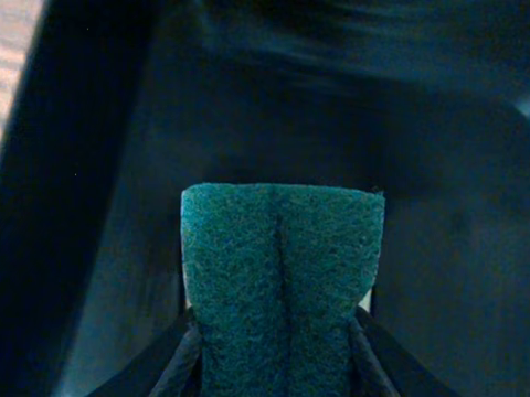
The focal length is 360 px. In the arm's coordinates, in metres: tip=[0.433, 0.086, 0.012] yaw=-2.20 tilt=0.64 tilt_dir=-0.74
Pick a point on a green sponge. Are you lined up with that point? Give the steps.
Green sponge: pixel (278, 259)
Going straight down, the gripper lands at: (272, 325)
Gap right in the image: about 0.001 m
Gap up in the image: about 0.018 m
Image right, in the arm's axes = (cos(yaw), sin(yaw)) = (cos(-2.20), sin(-2.20)) = (-0.589, -0.808)
Image up, in the arm's axes = (-sin(yaw), cos(yaw)) = (0.808, -0.589)
Move = gap right * image right + gap up * image up = 0.001 * (-0.589, -0.808) + 0.018 * (0.808, -0.589) = (0.014, -0.011) m
Target = tip + move = (0.433, 0.086) + (0.014, -0.011) = (0.447, 0.075) m
Distance to move = sqrt(0.014^2 + (-0.011)^2) = 0.018 m
Lined up (within 0.02 m)? 0.018 < 0.02, so yes
